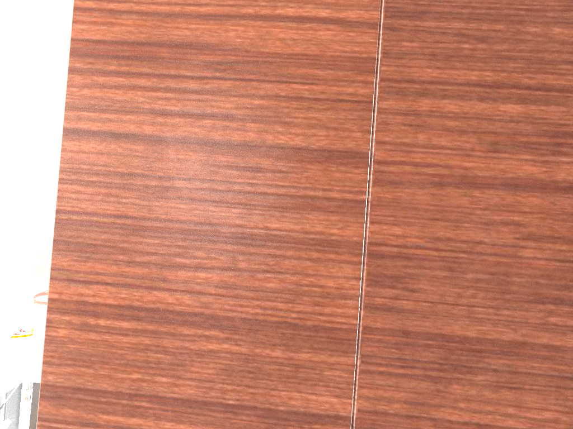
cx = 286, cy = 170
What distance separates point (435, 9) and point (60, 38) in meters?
3.96

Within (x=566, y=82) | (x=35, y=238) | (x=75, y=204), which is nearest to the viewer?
(x=566, y=82)

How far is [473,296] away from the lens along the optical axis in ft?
2.43

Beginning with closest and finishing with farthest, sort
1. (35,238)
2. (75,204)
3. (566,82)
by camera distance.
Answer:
(566,82)
(75,204)
(35,238)

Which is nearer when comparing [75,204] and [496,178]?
[496,178]

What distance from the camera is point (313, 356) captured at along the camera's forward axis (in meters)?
0.76

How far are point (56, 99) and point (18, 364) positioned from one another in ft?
12.4

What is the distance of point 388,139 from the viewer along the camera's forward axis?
76cm

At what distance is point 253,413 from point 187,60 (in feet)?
1.85

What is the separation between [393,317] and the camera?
2.46ft

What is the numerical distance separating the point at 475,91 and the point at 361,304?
0.37 metres

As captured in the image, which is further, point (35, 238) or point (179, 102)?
point (35, 238)

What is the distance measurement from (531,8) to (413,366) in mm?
570

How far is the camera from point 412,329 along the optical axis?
0.75 meters

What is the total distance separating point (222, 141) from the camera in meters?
0.78

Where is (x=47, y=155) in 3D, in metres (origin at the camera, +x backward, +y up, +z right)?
(-4.99, 0.16, -2.41)

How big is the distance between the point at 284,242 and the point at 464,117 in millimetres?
335

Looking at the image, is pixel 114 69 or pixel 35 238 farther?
pixel 35 238

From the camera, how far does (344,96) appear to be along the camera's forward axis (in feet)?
2.52

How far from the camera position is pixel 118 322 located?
78 centimetres

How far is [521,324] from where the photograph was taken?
0.73 metres

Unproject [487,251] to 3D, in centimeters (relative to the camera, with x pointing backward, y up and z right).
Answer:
(-74, -12, 30)

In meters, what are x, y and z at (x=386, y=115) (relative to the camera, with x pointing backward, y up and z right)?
(-0.76, 0.08, 0.15)
